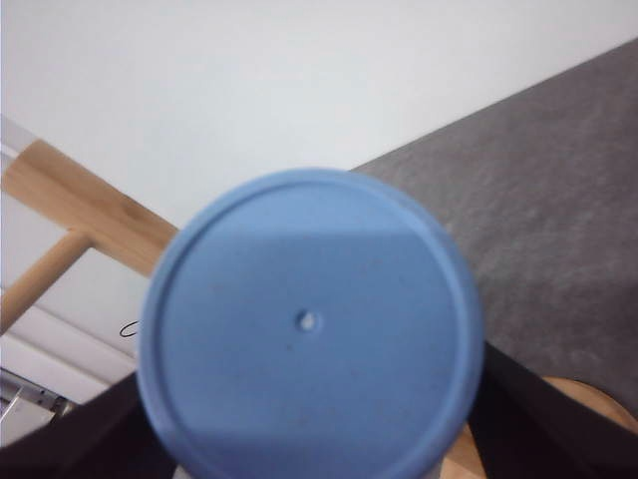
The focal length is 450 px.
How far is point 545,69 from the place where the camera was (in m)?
0.573

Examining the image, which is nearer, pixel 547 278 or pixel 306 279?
pixel 306 279

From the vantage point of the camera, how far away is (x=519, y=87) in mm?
610

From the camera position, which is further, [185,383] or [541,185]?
[541,185]

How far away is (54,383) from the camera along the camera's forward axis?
199.9 centimetres

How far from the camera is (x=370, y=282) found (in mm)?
79

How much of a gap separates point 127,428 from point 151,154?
3.401 feet

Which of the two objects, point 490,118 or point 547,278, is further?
point 490,118

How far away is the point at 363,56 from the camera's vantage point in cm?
66.3

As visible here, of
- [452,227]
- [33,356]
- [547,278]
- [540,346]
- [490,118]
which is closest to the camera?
[540,346]

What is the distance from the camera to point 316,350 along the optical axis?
7.7 centimetres

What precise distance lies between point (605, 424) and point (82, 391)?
2.348 m

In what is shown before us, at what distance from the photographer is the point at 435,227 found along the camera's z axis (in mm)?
81

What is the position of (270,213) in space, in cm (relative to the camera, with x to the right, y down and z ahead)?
(-1.0, -0.5, 8.3)

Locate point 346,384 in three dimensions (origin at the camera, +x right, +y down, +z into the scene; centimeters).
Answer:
(0.3, 2.4, 7.5)

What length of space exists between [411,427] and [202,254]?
4.6cm

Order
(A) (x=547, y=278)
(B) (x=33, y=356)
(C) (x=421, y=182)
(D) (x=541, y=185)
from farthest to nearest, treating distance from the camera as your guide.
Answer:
1. (B) (x=33, y=356)
2. (C) (x=421, y=182)
3. (D) (x=541, y=185)
4. (A) (x=547, y=278)

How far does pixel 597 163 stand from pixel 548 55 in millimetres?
202

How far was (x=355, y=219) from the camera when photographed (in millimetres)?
82

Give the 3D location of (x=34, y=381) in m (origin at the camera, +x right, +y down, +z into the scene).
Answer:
(-1.293, 0.633, 1.995)

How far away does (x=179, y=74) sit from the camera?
2.656 ft

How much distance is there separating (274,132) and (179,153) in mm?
256

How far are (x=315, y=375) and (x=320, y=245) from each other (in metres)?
0.022
